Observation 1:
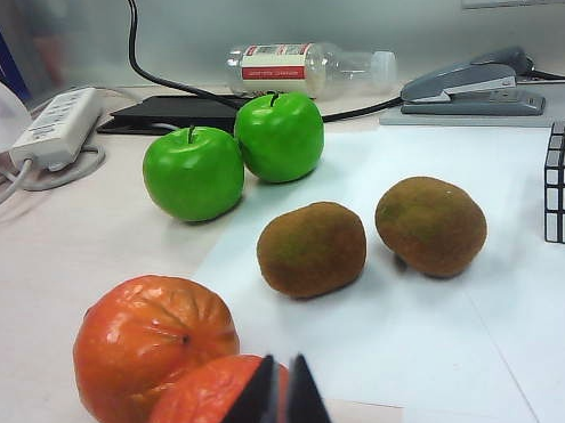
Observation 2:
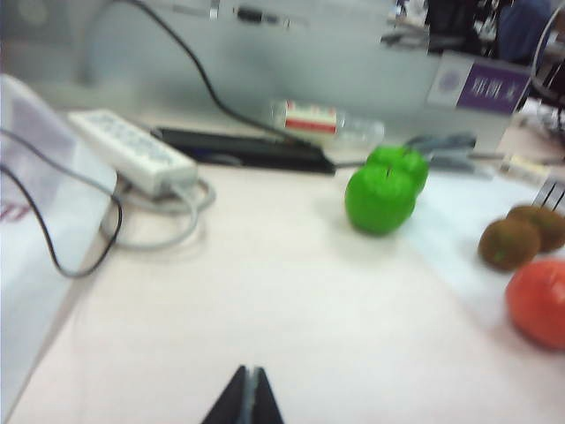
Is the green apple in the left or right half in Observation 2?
right
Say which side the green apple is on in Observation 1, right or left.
left
